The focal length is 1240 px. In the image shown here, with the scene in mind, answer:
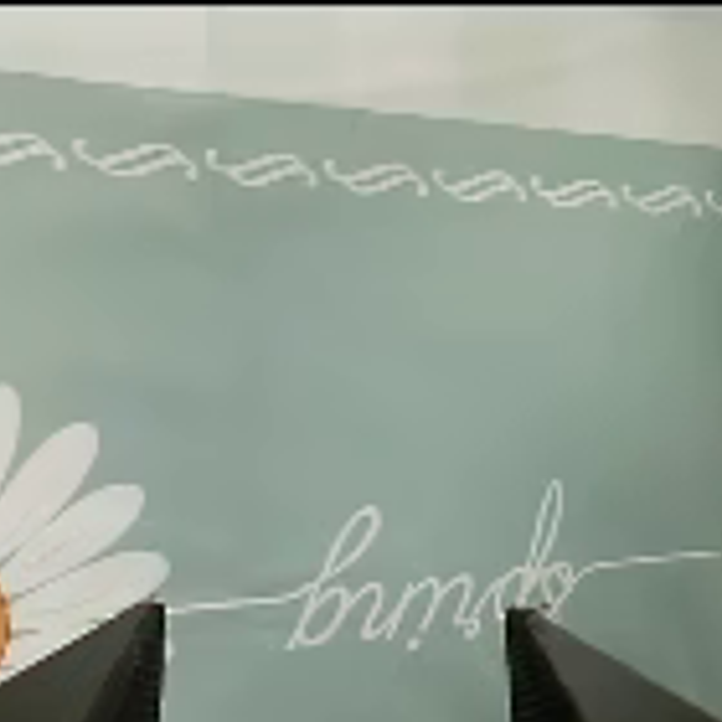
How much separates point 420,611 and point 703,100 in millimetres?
192

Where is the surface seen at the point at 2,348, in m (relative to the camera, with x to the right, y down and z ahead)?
(-0.086, -0.003, 0.297)

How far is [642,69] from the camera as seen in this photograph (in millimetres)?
396

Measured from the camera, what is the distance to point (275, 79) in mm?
336

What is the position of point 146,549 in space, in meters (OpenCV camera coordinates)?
(-0.054, 0.047, 0.309)

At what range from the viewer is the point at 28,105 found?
0.305 metres

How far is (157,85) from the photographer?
321mm

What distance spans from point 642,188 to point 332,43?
11.3 centimetres

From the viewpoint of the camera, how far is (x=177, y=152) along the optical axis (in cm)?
32.3

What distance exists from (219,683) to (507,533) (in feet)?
0.321

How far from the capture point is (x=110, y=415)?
0.308 metres

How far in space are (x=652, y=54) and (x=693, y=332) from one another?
3.49 inches

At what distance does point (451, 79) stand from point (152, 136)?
9.3 cm

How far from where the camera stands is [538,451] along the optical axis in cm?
36.9

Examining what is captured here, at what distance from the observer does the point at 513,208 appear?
1.216 ft

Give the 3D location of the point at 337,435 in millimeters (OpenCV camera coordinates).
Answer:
(-6, 20, 338)

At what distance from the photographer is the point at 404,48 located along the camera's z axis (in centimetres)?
35.6

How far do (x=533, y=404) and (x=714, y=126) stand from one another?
0.117m
